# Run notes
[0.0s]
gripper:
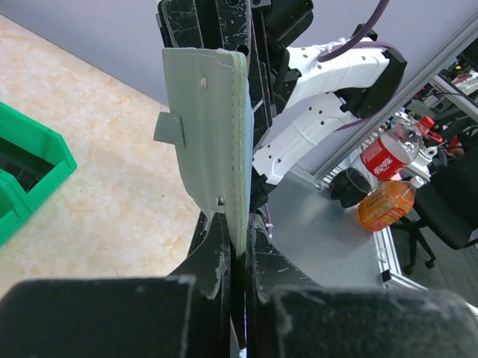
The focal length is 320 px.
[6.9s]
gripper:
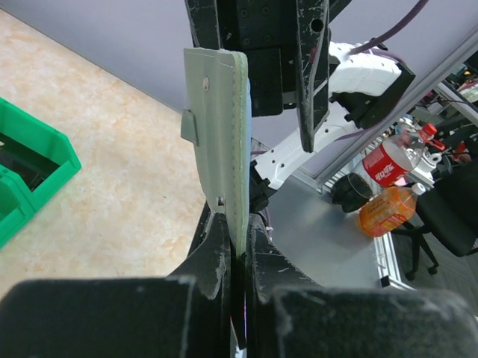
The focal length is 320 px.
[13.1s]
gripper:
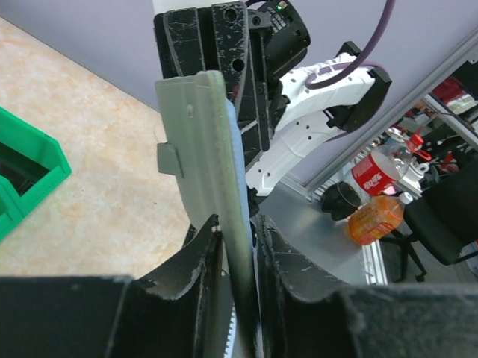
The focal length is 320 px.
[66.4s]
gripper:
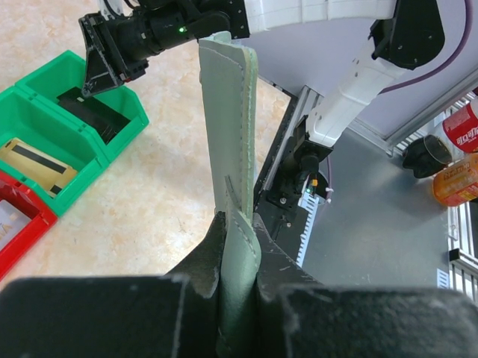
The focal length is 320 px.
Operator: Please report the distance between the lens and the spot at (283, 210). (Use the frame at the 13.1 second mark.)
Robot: 89.5 cm
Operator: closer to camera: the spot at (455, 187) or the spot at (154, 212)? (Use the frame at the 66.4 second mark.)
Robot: the spot at (154, 212)
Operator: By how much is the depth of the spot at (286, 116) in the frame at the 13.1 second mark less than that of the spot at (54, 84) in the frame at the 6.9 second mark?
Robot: 29.9 cm
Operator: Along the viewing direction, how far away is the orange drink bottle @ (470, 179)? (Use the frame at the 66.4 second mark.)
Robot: 79.6 cm
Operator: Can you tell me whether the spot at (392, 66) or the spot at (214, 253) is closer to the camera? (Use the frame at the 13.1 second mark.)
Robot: the spot at (214, 253)
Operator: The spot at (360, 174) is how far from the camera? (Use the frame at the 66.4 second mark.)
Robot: 82.2 cm
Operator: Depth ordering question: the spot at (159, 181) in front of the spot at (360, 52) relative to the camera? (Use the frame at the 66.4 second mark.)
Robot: no
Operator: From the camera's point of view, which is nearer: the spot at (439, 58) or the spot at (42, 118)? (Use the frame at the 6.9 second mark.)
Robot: the spot at (42, 118)
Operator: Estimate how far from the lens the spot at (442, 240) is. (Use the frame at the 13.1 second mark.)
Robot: 235.0 cm
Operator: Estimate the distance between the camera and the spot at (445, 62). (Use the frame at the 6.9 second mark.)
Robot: 72.7 cm
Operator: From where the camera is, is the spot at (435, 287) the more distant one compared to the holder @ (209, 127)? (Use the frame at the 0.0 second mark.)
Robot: yes
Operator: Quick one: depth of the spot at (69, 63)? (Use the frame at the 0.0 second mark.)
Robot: 76.2 cm
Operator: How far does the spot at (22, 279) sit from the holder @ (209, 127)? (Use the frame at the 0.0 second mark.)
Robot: 45.4 cm
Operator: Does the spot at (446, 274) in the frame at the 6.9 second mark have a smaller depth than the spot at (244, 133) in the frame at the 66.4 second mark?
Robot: no
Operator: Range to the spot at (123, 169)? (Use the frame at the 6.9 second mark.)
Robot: 65.9 cm
